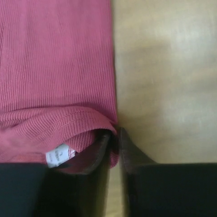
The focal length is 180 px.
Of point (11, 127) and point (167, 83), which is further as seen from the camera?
point (11, 127)

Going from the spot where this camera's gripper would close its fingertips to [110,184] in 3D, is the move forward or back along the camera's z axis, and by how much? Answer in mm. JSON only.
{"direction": "forward", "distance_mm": 20}

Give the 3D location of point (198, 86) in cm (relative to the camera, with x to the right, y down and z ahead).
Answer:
(6.7, -1.6, 12.9)

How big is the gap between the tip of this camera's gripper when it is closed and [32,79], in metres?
0.08

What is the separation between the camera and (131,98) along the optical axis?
0.14 m

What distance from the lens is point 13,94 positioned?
0.16m

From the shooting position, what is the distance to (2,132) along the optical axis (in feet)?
0.52

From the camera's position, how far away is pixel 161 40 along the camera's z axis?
12.7 centimetres

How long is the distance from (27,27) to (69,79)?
5.2 cm

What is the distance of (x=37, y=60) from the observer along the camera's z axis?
14.9 cm

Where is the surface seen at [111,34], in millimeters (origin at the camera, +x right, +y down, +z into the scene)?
(3, -55, 133)

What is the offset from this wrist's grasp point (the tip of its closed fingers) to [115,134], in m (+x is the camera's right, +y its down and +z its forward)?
(0.000, 0.000, -0.010)

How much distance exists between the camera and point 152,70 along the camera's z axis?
133 millimetres

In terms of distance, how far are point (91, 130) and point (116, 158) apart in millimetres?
32

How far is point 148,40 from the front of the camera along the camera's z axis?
12.8 cm

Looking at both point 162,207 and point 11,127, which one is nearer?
point 162,207

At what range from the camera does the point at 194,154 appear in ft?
0.47

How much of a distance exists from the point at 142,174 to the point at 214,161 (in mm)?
141

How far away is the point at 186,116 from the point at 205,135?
23 mm

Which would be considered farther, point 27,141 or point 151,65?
point 27,141

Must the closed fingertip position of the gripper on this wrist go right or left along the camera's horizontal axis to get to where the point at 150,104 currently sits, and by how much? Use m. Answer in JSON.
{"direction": "right", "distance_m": 0.028}

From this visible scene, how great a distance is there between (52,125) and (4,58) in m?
0.07

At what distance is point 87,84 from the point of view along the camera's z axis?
0.475 feet

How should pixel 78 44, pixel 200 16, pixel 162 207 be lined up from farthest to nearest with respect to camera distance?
pixel 78 44 > pixel 200 16 > pixel 162 207

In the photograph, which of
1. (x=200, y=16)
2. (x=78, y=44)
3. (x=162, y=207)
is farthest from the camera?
(x=78, y=44)

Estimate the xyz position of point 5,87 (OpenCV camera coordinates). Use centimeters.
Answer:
(-8.7, -1.7, 15.7)

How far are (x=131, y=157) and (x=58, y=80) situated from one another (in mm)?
94
